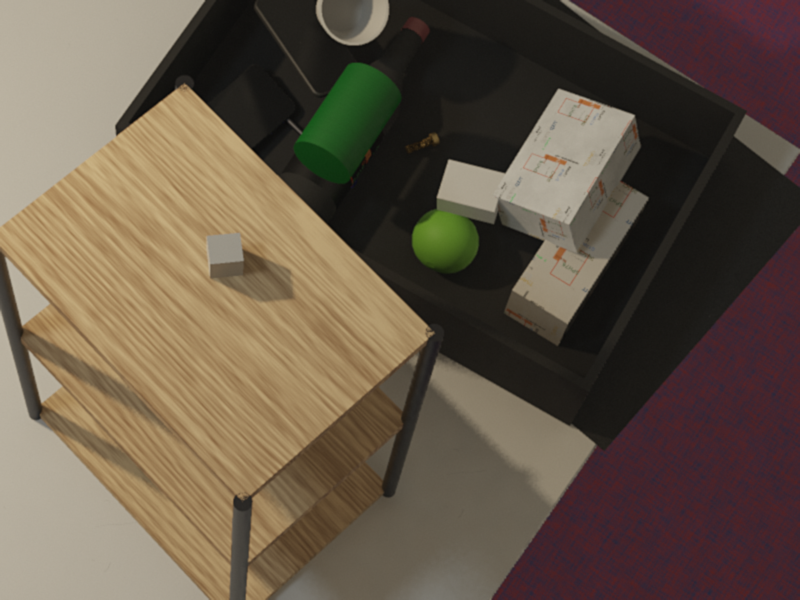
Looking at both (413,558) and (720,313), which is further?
(720,313)

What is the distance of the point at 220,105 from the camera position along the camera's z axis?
228.2cm

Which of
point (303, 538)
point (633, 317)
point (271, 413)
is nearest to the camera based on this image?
point (271, 413)

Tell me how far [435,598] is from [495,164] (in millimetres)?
530

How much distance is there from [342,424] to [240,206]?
288mm

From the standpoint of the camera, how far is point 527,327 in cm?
225.3

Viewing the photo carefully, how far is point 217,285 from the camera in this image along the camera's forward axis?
1717 mm

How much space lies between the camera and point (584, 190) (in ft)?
7.123

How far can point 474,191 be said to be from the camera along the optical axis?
2.199 meters

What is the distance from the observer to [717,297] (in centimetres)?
229.2

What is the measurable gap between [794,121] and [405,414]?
1599 millimetres

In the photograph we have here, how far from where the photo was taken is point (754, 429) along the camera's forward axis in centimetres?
309.2

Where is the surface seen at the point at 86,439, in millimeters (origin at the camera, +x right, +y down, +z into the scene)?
(-344, 153, 2146)

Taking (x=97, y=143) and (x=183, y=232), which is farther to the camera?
(x=97, y=143)

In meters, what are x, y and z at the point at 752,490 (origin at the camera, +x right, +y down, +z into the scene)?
(0.550, 0.297, 3.053)

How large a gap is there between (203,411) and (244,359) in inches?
2.32

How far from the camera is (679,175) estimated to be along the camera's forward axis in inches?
92.30
